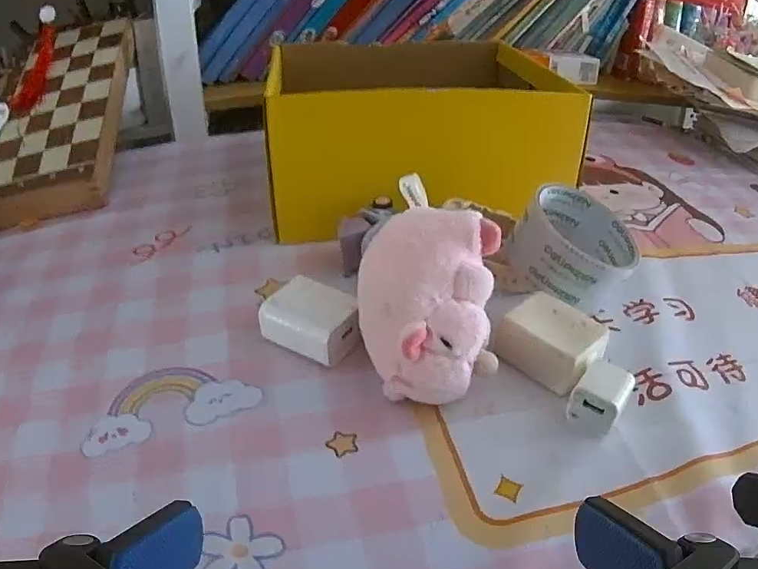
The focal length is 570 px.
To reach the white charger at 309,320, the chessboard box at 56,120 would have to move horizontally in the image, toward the right.
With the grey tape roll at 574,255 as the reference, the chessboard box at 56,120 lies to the left in the picture.
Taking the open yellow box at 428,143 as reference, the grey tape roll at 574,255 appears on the right side in the photo.
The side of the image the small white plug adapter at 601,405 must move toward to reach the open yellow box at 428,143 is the left.
